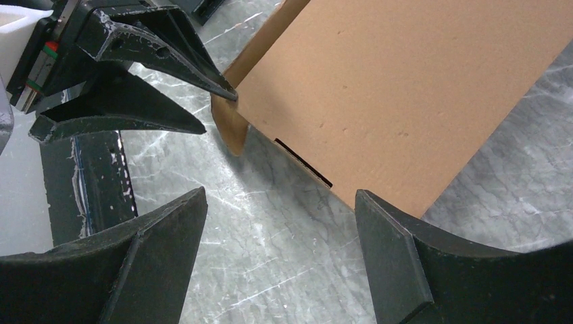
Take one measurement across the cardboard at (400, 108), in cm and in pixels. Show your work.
Real size ≈ 23.1 cm
Edges: (212, 108), (511, 108)
Apparent size = 511 - 212 = 299 px
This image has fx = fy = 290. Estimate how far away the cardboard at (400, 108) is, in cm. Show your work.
Depth = focal length · real size / apparent size = 290 · 23.1 / 299 = 22.4 cm
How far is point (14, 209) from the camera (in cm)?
37.2
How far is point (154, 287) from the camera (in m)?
0.093
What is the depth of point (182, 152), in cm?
33.0
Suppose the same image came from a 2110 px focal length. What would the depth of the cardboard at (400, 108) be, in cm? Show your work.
Depth = focal length · real size / apparent size = 2110 · 23.1 / 299 = 163.0 cm
